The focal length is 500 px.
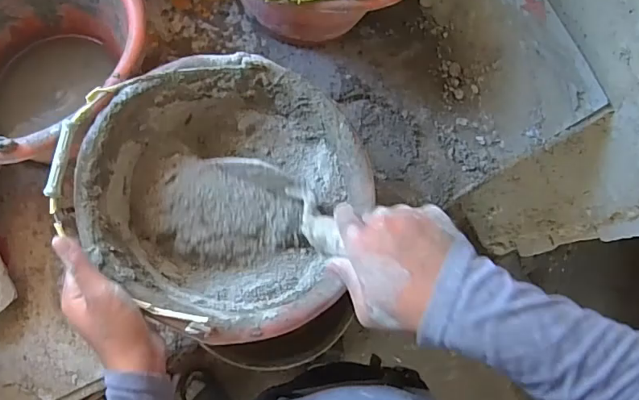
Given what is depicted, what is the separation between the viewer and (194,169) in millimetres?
516

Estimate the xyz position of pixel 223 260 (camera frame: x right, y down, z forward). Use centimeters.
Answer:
(-10.6, 6.7, 54.2)

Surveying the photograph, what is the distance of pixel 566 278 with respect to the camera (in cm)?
172.6

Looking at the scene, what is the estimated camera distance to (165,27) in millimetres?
697

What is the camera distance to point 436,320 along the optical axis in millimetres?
343

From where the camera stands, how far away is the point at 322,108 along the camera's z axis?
51.2 centimetres

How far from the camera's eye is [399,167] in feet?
2.352

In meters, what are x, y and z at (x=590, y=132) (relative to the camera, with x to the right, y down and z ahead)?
(0.576, -0.157, 0.925)

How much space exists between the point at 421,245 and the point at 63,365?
48.7cm

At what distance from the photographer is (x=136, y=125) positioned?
1.630ft

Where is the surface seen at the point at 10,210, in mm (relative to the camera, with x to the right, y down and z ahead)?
(-424, 4, 594)

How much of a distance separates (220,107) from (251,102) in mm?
42

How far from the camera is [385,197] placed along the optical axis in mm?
705

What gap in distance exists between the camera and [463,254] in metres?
0.359
